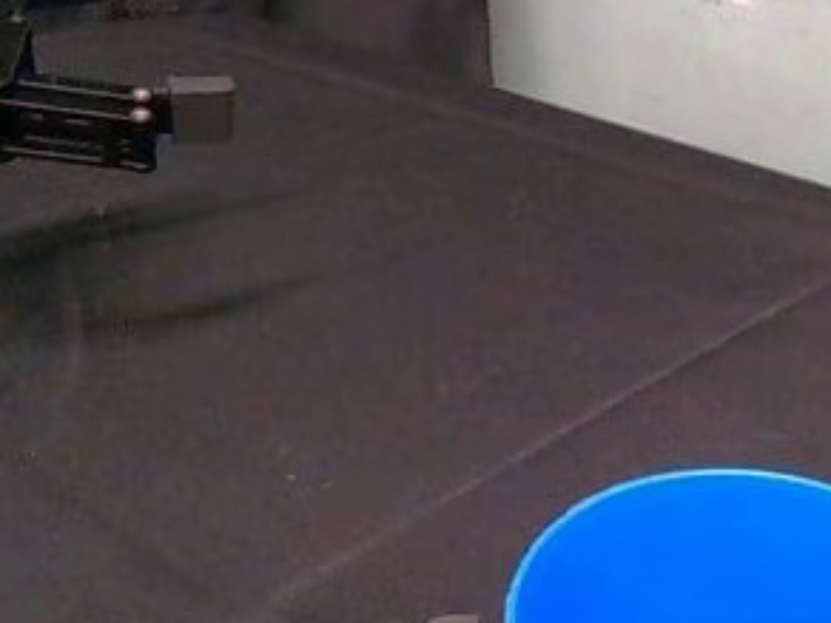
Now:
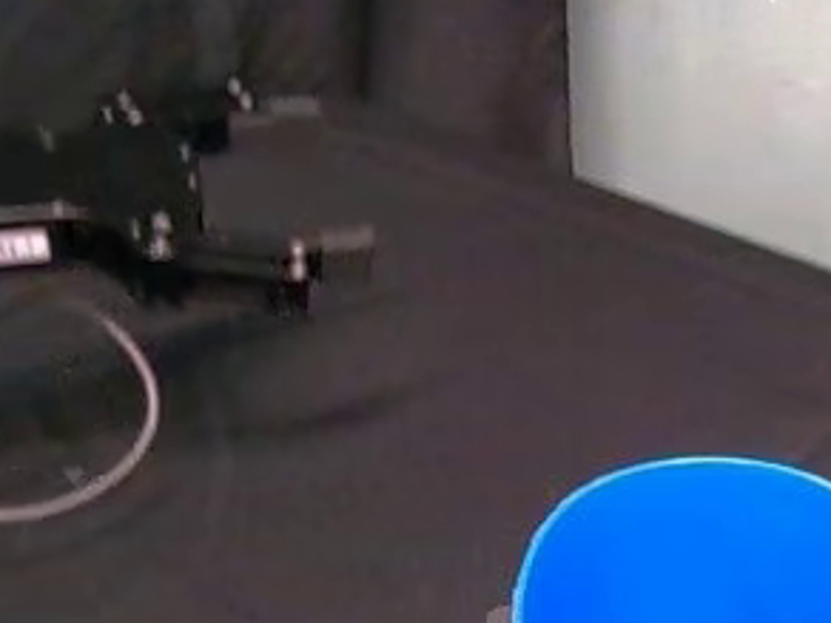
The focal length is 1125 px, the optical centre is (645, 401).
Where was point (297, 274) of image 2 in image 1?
[138, 118]
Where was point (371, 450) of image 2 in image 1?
[246, 342]
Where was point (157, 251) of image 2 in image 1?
out of view
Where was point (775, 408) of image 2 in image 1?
[698, 294]
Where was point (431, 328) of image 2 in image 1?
[323, 225]
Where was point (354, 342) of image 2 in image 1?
[236, 239]
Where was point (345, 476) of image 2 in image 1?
[215, 367]
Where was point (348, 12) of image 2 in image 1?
out of view
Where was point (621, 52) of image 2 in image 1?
out of view
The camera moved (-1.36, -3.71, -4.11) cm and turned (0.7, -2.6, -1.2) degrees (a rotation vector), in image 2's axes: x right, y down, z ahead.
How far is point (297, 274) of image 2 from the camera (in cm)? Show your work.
Same point in image 1: (138, 118)
Lens distortion: small
Corrected for the turn = (138, 118) rotated by (-0.7, 2.6, 1.2) degrees = (205, 128)
Disparity in y = 128 − 274 = -146 px
Pixels from centre = 128 − 401 = -273 px
Depth = (focal length × move down − pixels from centre × move ahead) / disparity = (1125 × (-3.71) − (-273) × (-4.11)) / (-146) = (-4173.75 − 1122.03) / (-146) = -5295.78 / (-146) = 36.3 cm
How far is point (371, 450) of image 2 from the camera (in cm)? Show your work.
Same point in image 1: (246, 342)
Lens distortion: small
Corrected for the turn = (246, 342) rotated by (-0.7, 2.6, 1.2) degrees = (304, 349)
Disparity in y = 349 − 450 = -101 px
Pixels from centre = 349 − 401 = -52 px
Depth = (focal length × move down − pixels from centre × move ahead) / disparity = (1125 × (-3.71) − (-52) × (-4.11)) / (-101) = (-4173.75 − 213.72) / (-101) = -4387.47 / (-101) = 43.4 cm
